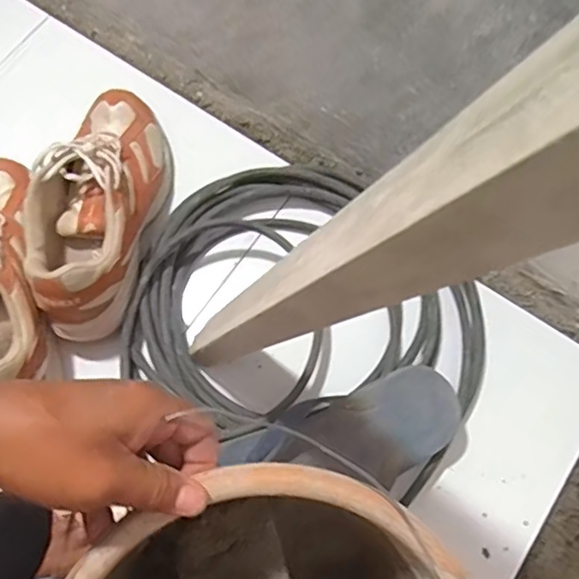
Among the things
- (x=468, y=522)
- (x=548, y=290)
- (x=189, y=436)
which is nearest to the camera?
(x=189, y=436)

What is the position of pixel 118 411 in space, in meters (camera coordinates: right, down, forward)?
(-0.089, 0.064, 0.305)

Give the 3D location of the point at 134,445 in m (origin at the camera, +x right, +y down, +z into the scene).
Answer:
(-0.083, 0.083, 0.311)

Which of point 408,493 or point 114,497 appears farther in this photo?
point 408,493

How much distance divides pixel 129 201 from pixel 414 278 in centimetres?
45.2

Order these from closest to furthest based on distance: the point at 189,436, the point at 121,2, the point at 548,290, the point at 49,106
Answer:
the point at 189,436, the point at 548,290, the point at 121,2, the point at 49,106

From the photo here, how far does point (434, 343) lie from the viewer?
59.7 centimetres

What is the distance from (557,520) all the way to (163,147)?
56.2cm

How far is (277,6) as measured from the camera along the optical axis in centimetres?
53.3

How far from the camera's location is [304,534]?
51.6cm

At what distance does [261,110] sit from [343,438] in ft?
1.317

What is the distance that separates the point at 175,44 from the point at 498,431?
1.887 ft

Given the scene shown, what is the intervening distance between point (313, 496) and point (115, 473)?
0.392 ft

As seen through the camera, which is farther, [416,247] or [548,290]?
[548,290]

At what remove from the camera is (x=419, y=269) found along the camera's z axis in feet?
0.602

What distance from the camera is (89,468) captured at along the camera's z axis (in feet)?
0.941

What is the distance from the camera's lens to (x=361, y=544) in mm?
513

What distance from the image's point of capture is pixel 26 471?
0.912ft

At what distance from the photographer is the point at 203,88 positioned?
2.404 feet

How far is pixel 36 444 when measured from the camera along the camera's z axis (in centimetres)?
28.1

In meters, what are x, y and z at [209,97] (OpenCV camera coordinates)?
(-0.101, -0.242, 0.733)

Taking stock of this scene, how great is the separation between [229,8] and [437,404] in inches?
17.13

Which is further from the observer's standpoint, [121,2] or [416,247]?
[121,2]
